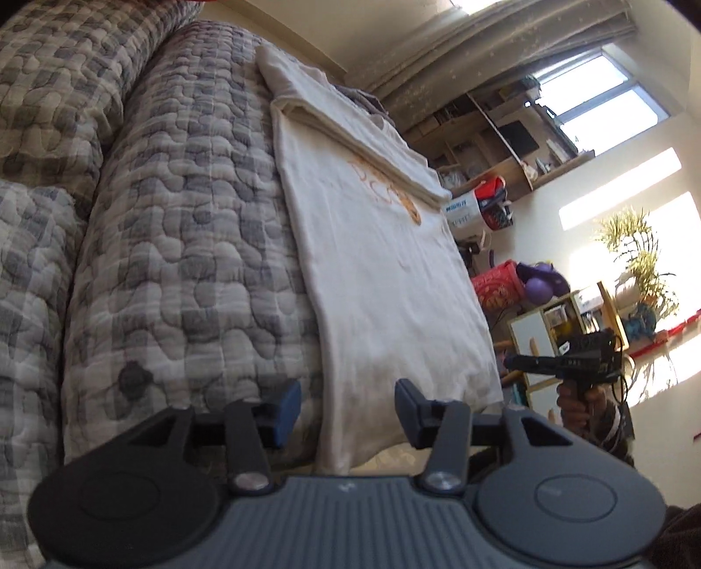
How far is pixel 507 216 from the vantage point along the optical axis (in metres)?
1.86

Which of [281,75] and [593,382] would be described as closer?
[281,75]

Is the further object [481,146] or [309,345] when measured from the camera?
[481,146]

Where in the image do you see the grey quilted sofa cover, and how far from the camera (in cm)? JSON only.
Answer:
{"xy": [184, 262], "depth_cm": 15.0}

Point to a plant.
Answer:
(635, 254)

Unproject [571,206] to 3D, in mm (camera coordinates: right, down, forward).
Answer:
(1467, -664, 1693)

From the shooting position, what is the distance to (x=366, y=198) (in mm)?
321

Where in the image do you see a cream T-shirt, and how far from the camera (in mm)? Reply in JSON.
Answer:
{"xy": [376, 272], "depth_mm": 273}

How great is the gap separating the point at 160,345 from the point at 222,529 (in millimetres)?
107

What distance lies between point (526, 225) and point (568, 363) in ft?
6.03

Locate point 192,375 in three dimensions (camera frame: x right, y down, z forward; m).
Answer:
(-0.068, 0.030, 0.133)

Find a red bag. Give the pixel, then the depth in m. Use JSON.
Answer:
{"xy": [495, 288], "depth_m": 1.774}

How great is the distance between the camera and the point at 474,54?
5.317 ft

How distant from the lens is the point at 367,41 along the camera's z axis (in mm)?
1710

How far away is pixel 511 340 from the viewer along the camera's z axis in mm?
1679

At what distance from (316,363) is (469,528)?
0.15m

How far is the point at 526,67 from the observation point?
1.82 m

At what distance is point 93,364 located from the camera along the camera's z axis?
0.11 meters

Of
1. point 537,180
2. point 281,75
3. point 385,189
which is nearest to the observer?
point 281,75

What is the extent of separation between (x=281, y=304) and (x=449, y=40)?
2.33 meters

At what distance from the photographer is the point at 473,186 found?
6.356ft
